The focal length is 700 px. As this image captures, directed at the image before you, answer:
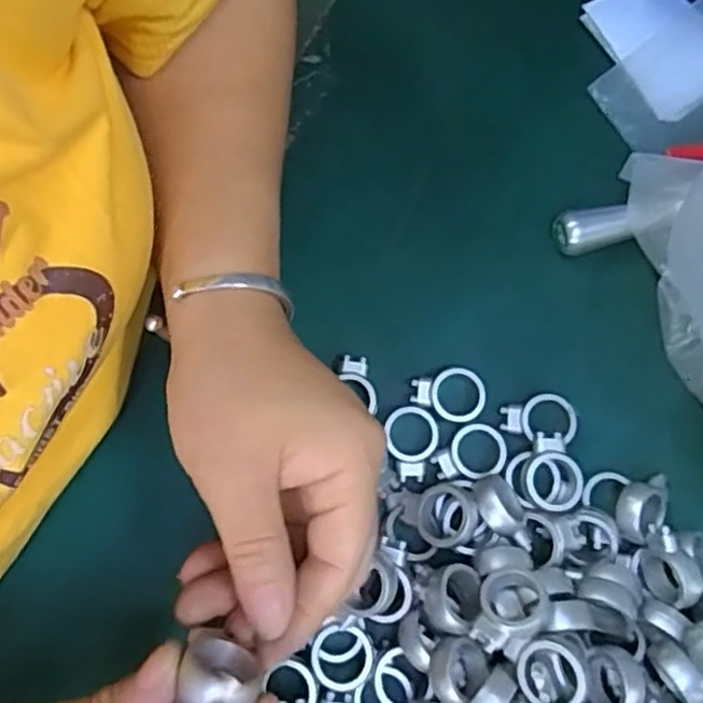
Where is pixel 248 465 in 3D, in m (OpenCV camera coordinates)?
(-0.032, 0.035, 0.222)

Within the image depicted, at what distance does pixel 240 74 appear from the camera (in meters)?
0.271

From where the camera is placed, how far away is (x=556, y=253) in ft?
1.155

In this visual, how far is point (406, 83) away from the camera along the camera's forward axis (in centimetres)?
38.1

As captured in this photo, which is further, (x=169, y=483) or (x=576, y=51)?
(x=576, y=51)

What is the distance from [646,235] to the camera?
13.33 inches

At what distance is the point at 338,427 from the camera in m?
0.228

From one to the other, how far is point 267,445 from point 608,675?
184 mm

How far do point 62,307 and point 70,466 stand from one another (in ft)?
0.346

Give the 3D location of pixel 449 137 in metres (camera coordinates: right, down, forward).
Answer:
(0.053, -0.116, 0.374)

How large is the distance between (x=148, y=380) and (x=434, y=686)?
0.176 meters

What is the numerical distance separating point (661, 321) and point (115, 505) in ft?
0.893

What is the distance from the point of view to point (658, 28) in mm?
366

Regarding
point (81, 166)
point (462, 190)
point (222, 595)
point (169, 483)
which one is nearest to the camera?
point (81, 166)

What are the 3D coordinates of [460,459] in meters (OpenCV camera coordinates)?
(0.050, 0.049, 0.329)

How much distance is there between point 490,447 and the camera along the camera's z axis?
0.328 meters

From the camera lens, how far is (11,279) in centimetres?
20.6

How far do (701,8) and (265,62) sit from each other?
24.7cm

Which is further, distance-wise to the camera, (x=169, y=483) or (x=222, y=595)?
(x=169, y=483)

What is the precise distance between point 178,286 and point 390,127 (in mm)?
181

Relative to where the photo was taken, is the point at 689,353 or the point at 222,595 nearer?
the point at 222,595

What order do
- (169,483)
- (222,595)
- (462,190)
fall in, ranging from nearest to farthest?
(222,595), (169,483), (462,190)

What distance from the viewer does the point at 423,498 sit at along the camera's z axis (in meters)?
0.313
